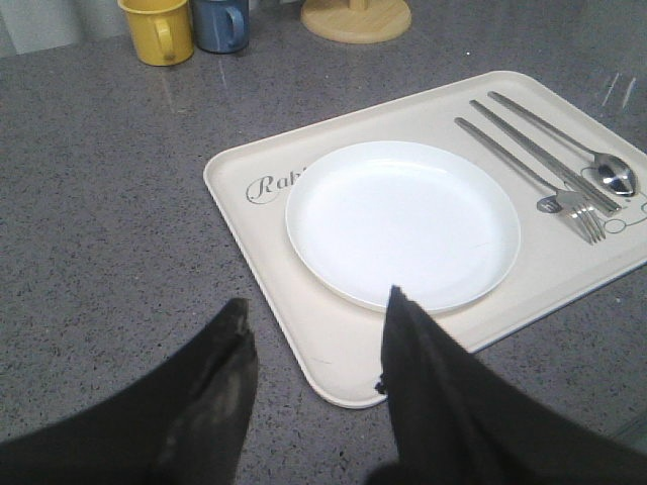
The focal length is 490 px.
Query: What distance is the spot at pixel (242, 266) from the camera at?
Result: Maybe 14.9 in.
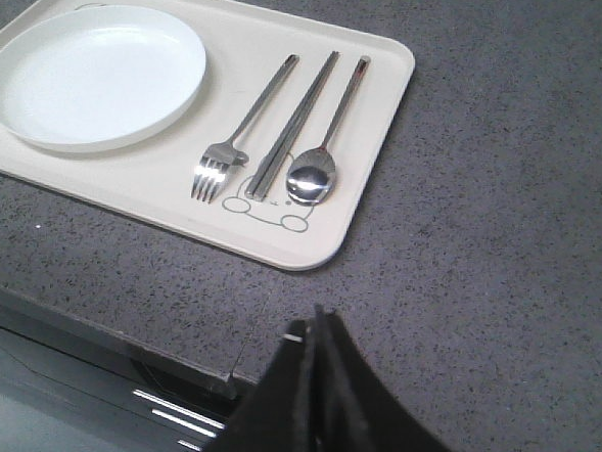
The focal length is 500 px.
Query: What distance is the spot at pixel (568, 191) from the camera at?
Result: Maybe 15.2 in.
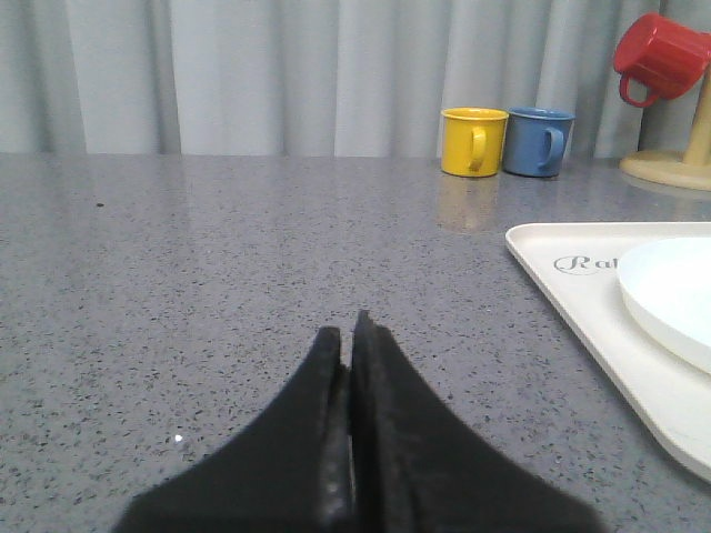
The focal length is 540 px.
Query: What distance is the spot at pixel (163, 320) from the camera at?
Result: Maybe 12.3 in.
